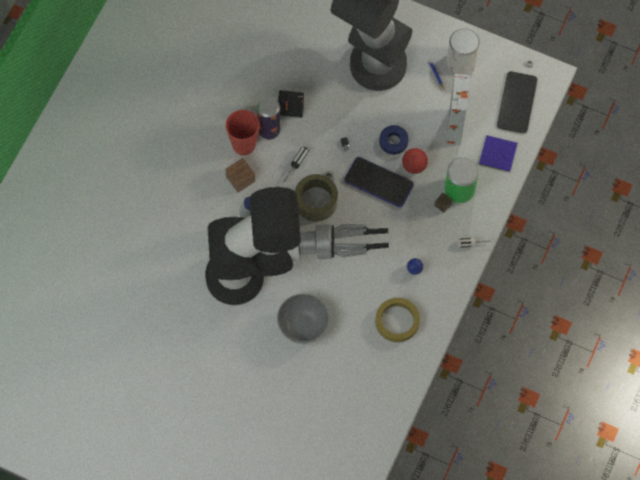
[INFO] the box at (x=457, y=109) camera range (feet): 14.7
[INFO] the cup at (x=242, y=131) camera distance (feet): 15.2
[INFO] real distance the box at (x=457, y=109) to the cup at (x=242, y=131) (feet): 1.8
